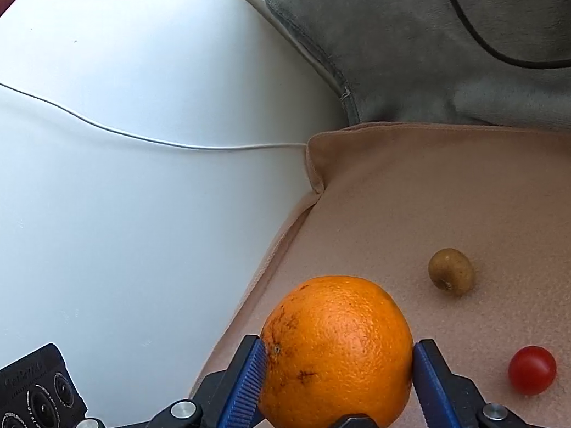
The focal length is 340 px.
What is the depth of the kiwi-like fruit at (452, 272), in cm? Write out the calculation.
Physical size ≈ 2.5 cm
Edges: (443, 290), (462, 253)
Size in pixels = √((462 - 443)² + (290 - 253)²) = 42 px
Distance from the camera = focal length × physical size / size in pixels = 340 × 2.5 / 42 = 20.2 cm
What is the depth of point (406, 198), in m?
0.271
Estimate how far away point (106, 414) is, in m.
0.252
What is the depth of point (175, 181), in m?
0.266
